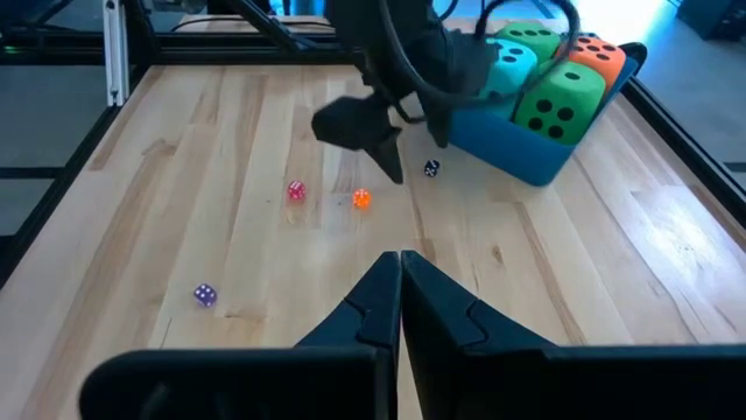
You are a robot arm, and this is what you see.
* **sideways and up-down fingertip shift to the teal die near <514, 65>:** Right 16 cm / up 6 cm
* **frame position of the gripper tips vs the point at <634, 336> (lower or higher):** Higher
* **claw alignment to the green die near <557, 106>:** Right 20 cm / up 1 cm
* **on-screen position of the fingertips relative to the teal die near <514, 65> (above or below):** Below
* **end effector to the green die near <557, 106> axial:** 35 cm
